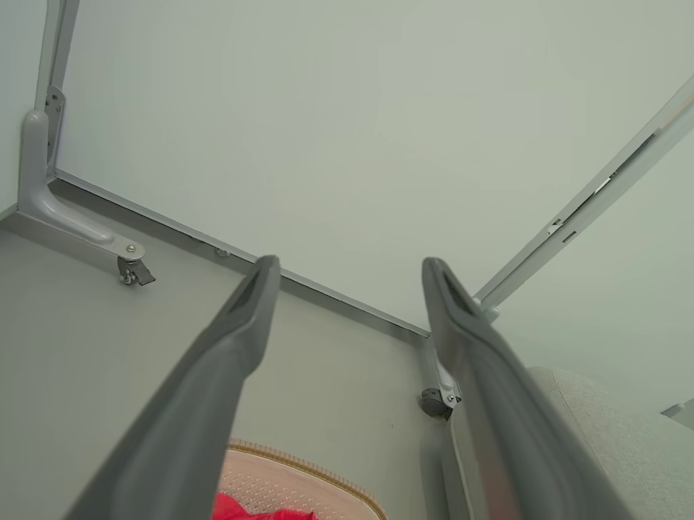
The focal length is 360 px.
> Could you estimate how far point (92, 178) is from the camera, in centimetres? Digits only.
66.9
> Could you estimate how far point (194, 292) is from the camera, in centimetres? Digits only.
72.8
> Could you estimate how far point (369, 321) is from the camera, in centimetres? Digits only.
97.7
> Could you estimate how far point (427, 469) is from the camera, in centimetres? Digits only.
72.5
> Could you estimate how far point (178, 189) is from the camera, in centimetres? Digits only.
69.0
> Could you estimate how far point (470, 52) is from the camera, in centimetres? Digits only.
57.0
